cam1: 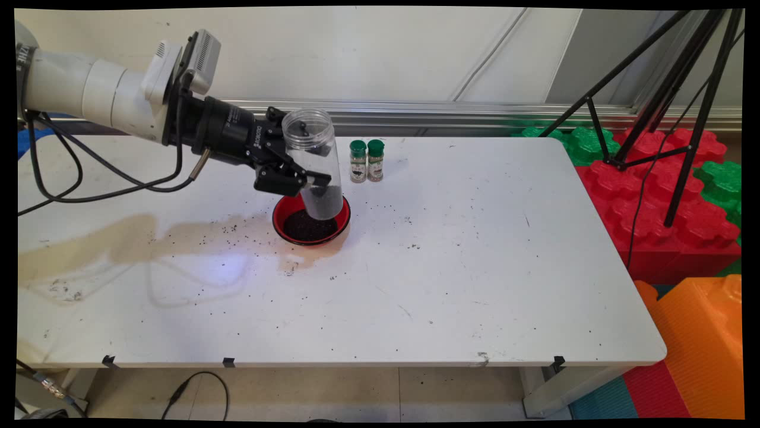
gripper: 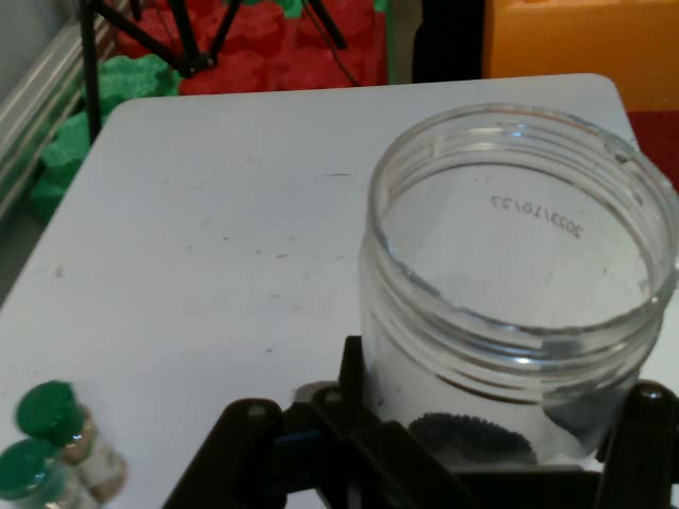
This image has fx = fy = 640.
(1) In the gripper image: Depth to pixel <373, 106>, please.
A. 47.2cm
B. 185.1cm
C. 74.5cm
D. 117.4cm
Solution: C. 74.5cm
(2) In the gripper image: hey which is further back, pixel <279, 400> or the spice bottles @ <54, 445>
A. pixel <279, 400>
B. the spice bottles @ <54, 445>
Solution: A. pixel <279, 400>
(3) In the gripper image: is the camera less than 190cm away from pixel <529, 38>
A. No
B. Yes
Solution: B. Yes
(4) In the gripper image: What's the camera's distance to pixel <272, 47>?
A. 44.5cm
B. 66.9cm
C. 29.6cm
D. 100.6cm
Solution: D. 100.6cm
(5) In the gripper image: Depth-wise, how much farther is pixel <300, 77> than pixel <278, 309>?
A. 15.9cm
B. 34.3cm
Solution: B. 34.3cm
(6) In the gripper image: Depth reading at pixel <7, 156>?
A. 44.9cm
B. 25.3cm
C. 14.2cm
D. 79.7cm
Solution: D. 79.7cm
